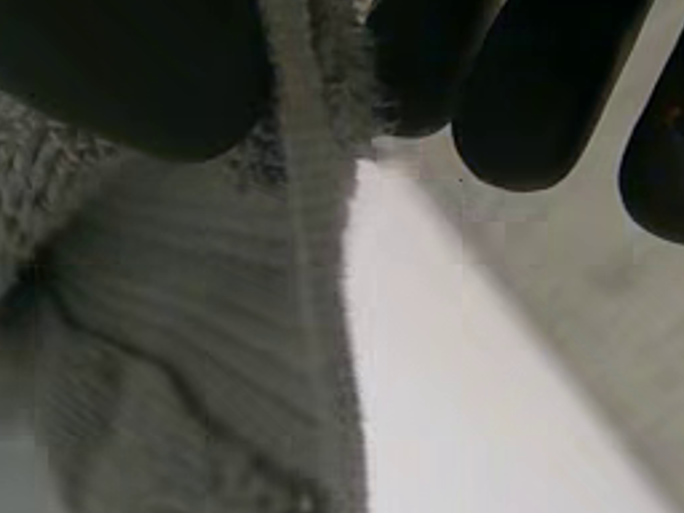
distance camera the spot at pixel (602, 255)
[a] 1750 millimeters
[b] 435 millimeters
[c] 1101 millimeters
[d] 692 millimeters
[d]
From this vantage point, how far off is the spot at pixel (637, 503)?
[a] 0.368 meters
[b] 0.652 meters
[b]
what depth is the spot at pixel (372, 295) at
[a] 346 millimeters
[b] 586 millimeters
[b]
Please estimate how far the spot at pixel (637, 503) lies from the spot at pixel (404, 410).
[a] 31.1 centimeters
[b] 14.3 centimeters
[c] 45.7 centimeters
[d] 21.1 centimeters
[d]
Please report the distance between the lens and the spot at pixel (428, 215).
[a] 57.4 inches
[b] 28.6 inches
[b]
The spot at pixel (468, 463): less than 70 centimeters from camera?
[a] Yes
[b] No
[a]
